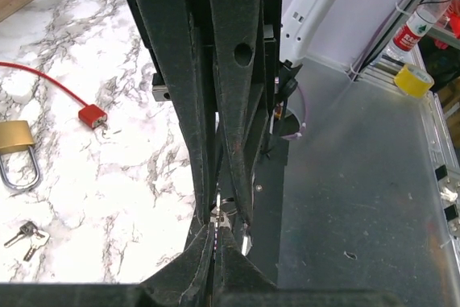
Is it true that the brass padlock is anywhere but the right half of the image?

yes

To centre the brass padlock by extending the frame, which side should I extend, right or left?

left

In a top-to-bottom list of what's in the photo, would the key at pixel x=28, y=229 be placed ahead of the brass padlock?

no

